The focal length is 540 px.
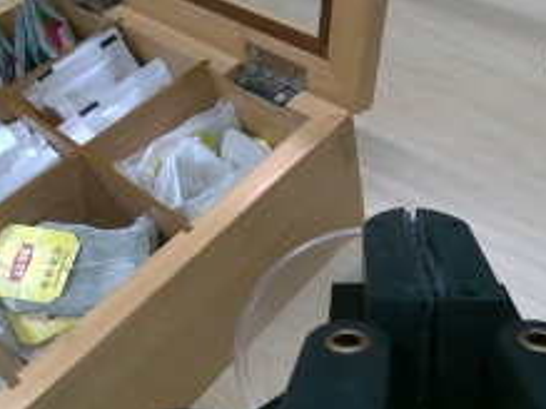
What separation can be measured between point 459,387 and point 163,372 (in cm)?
15.5

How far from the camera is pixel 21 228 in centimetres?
22.7

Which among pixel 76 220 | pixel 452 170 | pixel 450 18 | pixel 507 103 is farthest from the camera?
pixel 450 18

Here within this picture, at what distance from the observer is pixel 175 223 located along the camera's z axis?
0.20 metres

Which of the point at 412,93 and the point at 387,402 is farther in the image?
the point at 412,93

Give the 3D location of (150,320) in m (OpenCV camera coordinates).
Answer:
(-0.040, 0.039, 0.192)

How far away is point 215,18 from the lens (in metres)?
0.26

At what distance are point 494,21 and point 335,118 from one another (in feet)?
0.72

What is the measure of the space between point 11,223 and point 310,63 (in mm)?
135

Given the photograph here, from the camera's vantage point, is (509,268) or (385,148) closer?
(509,268)

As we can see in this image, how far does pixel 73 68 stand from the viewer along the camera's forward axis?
0.29 metres

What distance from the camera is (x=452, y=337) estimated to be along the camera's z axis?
0.07 metres

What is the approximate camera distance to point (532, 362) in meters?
0.06

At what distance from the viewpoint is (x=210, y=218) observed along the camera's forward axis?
0.657 feet

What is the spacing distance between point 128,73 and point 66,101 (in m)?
0.03

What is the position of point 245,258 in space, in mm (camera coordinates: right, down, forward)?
(-10, 21, 216)

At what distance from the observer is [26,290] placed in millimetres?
217

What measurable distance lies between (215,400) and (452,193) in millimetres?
155

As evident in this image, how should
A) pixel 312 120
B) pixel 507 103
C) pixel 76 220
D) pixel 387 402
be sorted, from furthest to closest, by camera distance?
pixel 507 103
pixel 76 220
pixel 312 120
pixel 387 402

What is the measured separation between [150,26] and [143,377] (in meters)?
0.18

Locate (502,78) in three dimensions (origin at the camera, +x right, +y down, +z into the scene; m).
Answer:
(0.146, -0.080, 0.327)

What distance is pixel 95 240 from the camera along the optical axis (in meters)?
0.22

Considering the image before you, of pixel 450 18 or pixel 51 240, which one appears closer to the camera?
pixel 51 240
